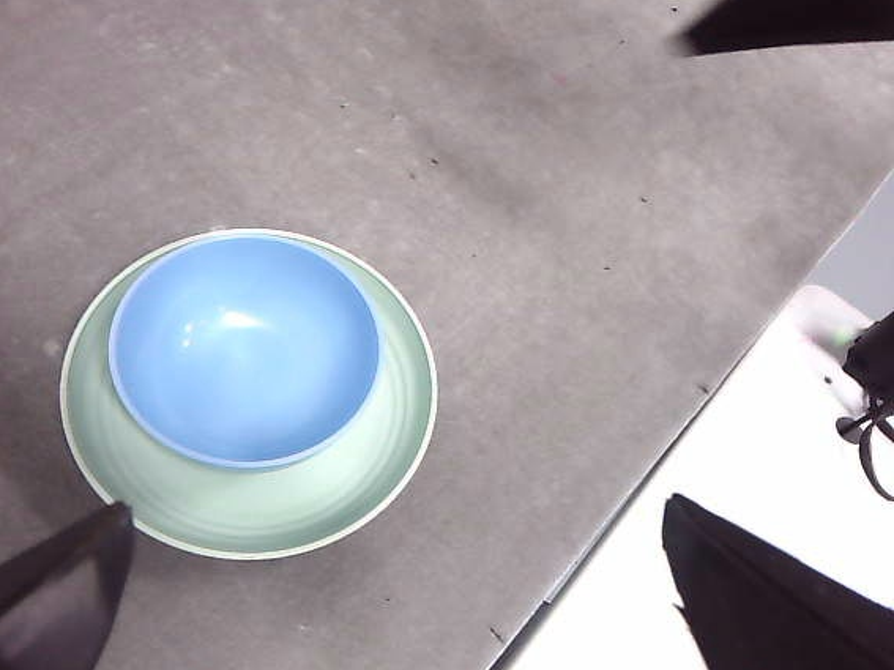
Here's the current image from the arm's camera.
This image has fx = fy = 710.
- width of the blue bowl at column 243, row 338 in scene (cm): 13.6
